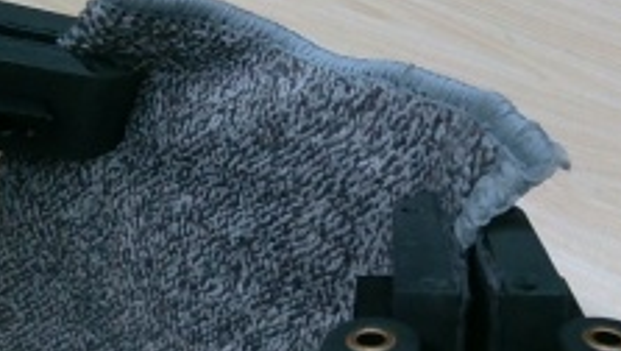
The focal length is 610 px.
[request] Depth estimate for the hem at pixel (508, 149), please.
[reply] ~9.0 centimeters.
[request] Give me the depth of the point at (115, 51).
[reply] ~12.4 centimeters.
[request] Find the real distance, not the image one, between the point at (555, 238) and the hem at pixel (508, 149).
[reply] ~15.0 centimeters.
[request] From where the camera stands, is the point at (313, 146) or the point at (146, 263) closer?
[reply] The point at (313, 146).
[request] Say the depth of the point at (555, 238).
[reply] ~22.3 centimeters.
